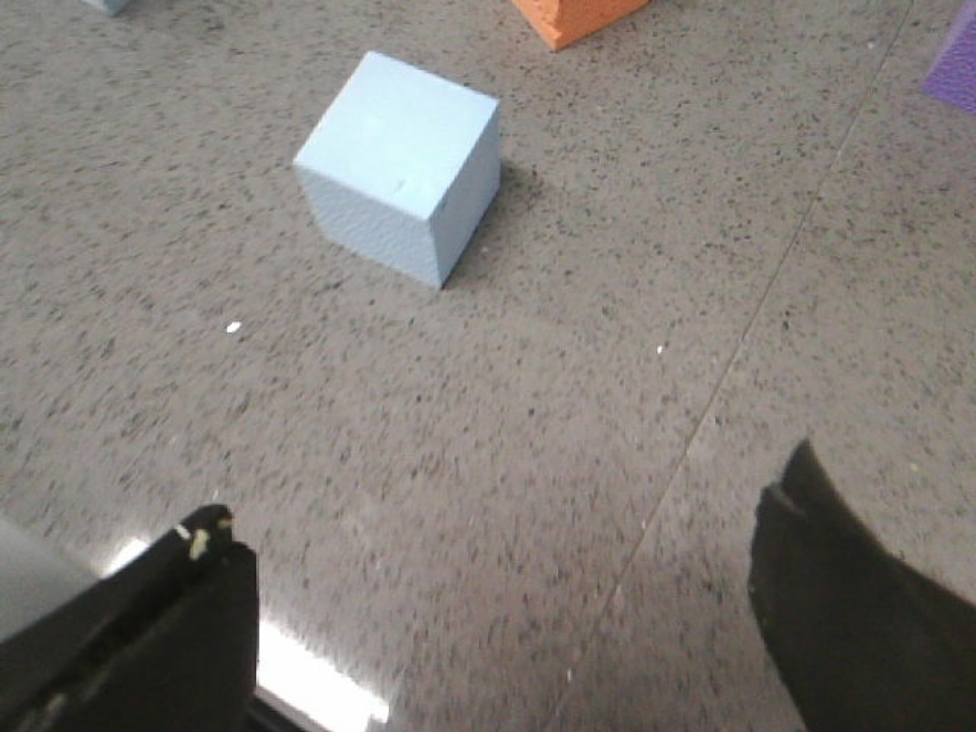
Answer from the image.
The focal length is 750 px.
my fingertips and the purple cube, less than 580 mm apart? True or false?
True
